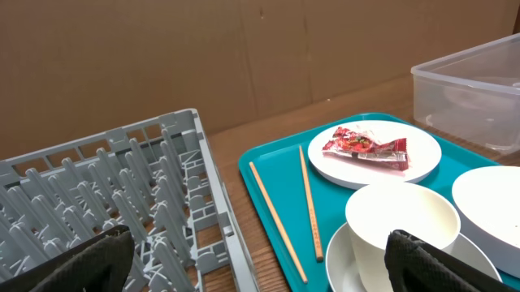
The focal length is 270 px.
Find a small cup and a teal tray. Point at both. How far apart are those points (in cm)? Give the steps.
Small cup: at (391, 206), depth ~ 21.6 cm
Teal tray: at (275, 156), depth ~ 47.2 cm
Offset across the image ~ 8.8 cm
Depth offset = 47.2 - 21.6 = 25.6 cm
Straight-line distance = sqrt(offset across the image**2 + depth offset**2) = sqrt(8.8**2 + 25.6**2) = 27.1 cm
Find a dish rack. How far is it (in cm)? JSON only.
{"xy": [147, 179], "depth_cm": 45.1}
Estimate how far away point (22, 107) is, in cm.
48.2
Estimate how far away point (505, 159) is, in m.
0.36
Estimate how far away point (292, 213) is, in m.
0.34
